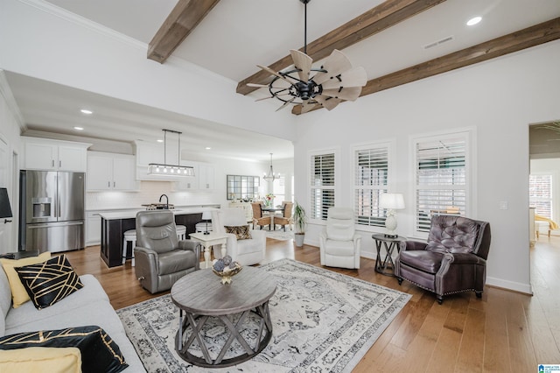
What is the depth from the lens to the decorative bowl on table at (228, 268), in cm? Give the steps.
Opposite edges: (214, 259), (234, 276)
Real size across the line of sight ≈ 24.9 cm
Size in pixels = sqrt((234 - 214)^2 + (276 - 259)^2) = 26 px
Focal length ≈ 240 px
Distance from the camera = focal length * real size / size in pixels = 240 * 24.9 / 26 = 229.8 cm
